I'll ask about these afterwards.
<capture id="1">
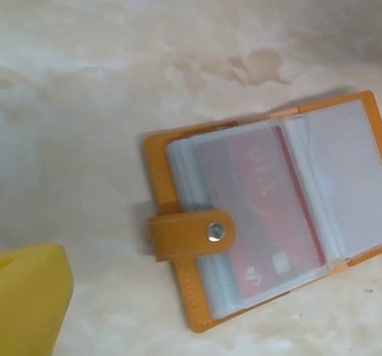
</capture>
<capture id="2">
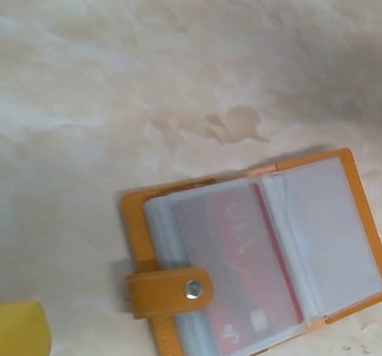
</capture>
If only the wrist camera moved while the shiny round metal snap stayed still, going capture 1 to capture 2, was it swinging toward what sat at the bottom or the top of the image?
the top
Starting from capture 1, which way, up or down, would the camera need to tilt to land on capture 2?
up
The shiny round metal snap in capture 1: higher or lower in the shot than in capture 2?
higher
